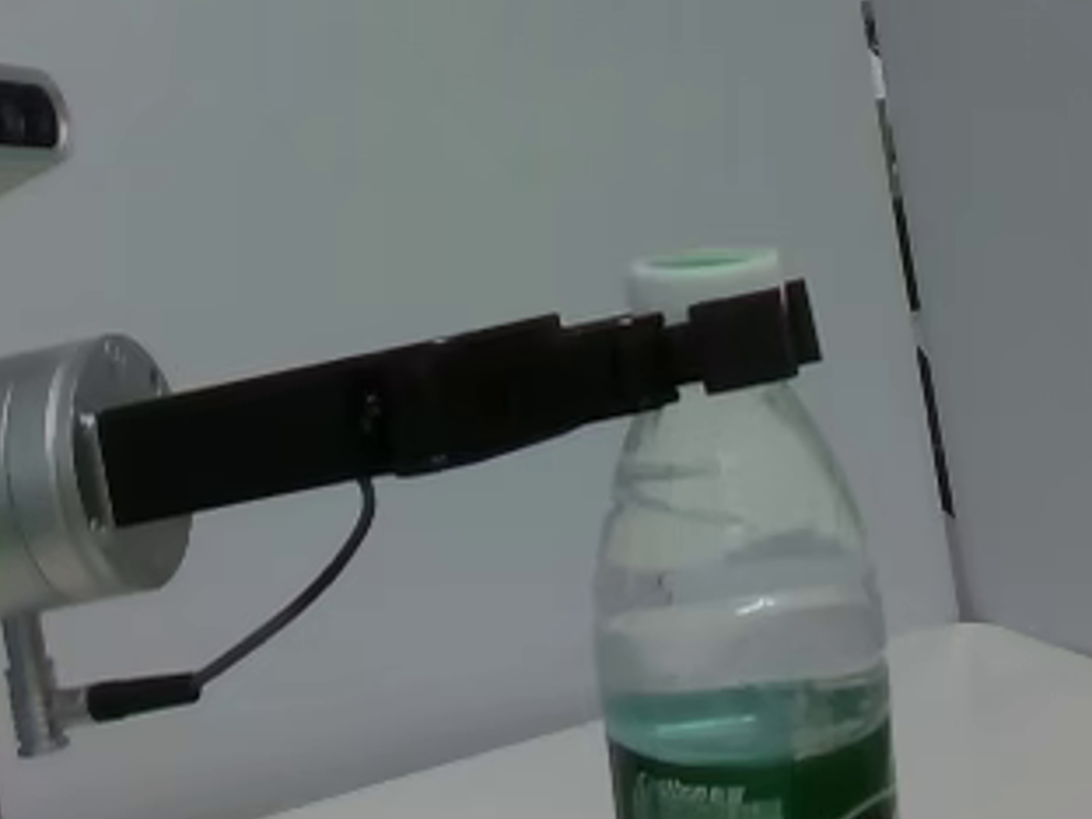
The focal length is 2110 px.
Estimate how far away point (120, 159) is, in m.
0.81
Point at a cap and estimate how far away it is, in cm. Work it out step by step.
Location: (673, 285)
Edges: (628, 295), (780, 269)
Span in pixels = √((780 − 628)² + (295 − 269)²) = 154 px
Physical span ≈ 3.3 cm
Depth = focal length × physical span ÷ span in pixels = 2110 × 3.3 ÷ 154 = 45.2 cm
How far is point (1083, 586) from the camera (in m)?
0.83
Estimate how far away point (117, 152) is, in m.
0.81
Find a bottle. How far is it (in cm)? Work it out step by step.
Location: (743, 628)
Edges: (603, 697), (886, 675)
Span in pixels = √((886 − 603)² + (697 − 675)²) = 284 px
Physical span ≈ 5.7 cm
Depth = focal length × physical span ÷ span in pixels = 2110 × 5.7 ÷ 284 = 42.3 cm
